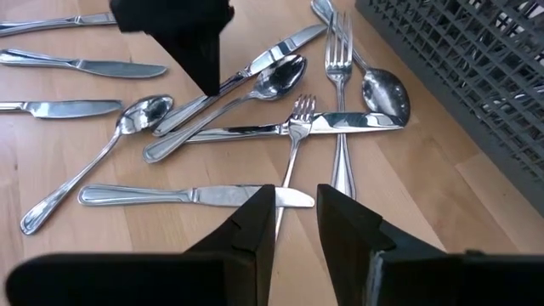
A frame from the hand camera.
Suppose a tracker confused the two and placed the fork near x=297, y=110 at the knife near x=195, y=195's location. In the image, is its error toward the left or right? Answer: Left.
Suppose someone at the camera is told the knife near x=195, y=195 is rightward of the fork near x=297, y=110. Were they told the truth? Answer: No.
